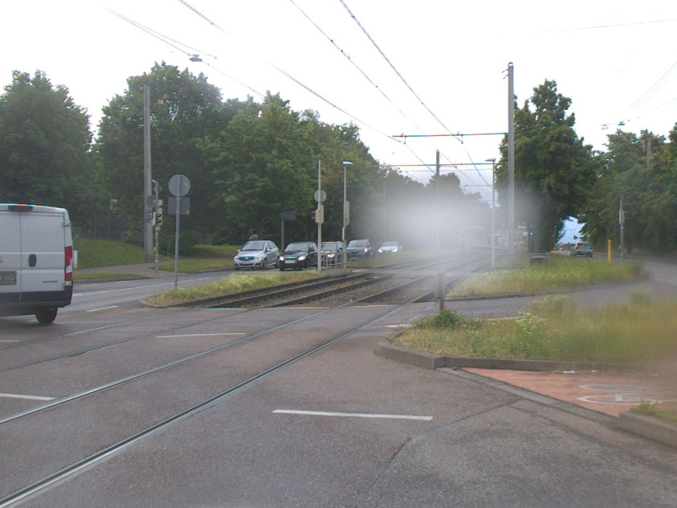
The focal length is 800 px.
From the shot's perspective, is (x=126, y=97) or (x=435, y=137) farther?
(x=126, y=97)

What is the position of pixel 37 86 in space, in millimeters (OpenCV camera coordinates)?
(-15643, -8304, 42494)

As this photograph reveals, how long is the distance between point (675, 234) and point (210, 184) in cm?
3909

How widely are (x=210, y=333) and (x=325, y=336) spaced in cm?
214

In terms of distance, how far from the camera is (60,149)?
42.3 metres

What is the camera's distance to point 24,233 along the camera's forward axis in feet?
48.6

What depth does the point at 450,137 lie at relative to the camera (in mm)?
45150

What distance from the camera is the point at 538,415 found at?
23.1 ft

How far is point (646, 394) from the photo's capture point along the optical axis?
7767mm

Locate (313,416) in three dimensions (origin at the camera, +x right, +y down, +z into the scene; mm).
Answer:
(-222, 1386, 7185)

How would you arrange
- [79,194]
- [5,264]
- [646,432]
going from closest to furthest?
[646,432] < [5,264] < [79,194]

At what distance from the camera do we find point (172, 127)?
55.0m

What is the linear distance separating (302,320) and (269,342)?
12.9 feet

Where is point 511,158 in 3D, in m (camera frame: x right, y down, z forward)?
(9.71, -5.10, 44.27)

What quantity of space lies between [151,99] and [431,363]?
165 feet

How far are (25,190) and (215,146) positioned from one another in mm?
14471

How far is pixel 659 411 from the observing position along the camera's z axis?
627cm

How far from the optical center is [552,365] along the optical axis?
913 cm

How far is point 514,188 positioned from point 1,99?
31.2m

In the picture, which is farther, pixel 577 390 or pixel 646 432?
pixel 577 390

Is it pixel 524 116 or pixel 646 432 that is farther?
pixel 524 116

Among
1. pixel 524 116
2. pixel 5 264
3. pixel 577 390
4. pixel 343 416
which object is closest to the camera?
pixel 343 416

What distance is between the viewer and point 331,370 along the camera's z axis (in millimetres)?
9845
